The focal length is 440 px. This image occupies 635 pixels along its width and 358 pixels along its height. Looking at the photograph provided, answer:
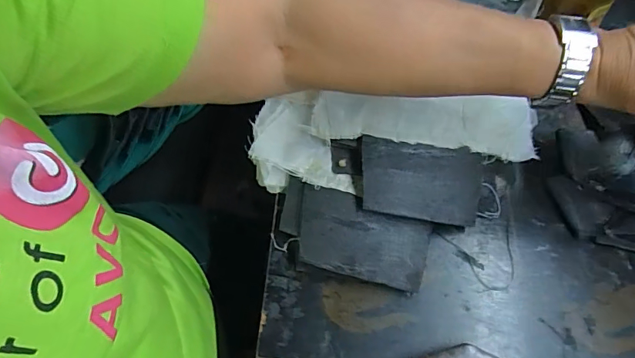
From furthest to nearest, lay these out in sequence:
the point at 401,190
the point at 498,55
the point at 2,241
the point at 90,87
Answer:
the point at 401,190 > the point at 498,55 > the point at 90,87 > the point at 2,241

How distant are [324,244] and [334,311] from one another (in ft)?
0.18

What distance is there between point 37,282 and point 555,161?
0.41 metres

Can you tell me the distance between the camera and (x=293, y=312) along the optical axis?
35.8 cm

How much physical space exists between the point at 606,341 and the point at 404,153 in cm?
21.8

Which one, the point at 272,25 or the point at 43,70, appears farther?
the point at 272,25

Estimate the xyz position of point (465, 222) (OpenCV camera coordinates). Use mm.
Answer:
(124, 36, 371)

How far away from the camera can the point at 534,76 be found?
0.923ft

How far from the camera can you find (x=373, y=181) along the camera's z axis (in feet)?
1.17

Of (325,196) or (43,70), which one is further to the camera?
(325,196)

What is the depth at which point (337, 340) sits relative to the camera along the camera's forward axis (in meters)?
0.35

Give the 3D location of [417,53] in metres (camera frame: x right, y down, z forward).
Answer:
(0.063, -0.079, 0.281)

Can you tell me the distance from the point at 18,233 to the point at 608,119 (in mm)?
462

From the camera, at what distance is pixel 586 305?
1.189 ft

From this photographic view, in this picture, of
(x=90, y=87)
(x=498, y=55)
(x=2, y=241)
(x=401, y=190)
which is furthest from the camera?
(x=401, y=190)

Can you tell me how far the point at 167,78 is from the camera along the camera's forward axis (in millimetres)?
252

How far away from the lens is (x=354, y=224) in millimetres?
362

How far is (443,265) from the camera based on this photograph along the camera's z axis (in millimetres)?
376

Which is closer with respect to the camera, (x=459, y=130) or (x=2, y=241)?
(x=2, y=241)

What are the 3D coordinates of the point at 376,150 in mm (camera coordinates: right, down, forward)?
(48, -23, 360)

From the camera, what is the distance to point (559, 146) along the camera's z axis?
0.42 meters

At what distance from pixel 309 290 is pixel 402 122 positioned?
0.521 feet

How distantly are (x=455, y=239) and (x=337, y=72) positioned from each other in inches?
7.32
